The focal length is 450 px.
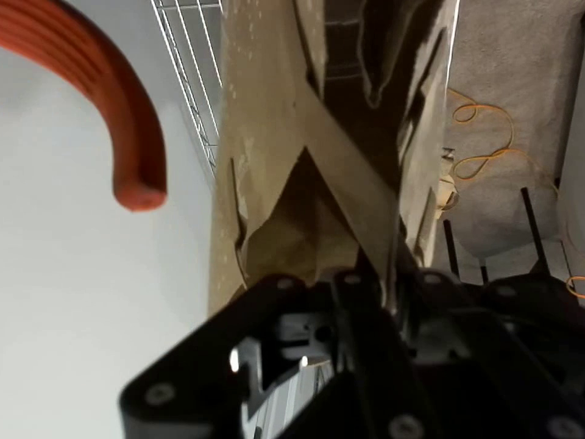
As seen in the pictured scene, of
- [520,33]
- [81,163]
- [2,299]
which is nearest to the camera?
[2,299]

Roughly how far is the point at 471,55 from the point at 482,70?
76mm

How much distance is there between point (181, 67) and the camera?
714 millimetres

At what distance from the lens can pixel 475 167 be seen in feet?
6.475

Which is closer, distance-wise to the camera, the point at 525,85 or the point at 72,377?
the point at 72,377

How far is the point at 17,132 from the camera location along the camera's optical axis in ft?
1.810

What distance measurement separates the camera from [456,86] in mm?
1695

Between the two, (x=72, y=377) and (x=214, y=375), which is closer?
(x=214, y=375)

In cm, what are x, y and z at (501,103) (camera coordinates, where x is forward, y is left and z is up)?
(171.7, -80.7, 44.8)

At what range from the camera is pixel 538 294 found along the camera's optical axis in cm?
11.9

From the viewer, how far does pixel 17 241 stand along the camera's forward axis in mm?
557

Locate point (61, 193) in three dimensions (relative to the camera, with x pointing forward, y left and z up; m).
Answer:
(0.623, 0.320, 0.036)

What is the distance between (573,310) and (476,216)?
88.34 inches

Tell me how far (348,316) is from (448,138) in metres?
1.921

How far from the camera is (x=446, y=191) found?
1168 mm

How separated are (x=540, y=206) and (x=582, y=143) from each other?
63.7cm

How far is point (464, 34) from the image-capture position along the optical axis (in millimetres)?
1548

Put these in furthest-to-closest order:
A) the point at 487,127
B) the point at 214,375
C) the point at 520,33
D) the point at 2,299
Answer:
the point at 487,127, the point at 520,33, the point at 2,299, the point at 214,375

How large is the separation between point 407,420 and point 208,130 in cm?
79.6

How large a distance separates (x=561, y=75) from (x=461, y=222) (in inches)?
33.31

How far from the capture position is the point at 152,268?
2.759ft

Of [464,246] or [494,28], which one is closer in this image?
[494,28]

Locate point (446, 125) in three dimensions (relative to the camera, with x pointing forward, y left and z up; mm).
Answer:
(1831, -634, 385)
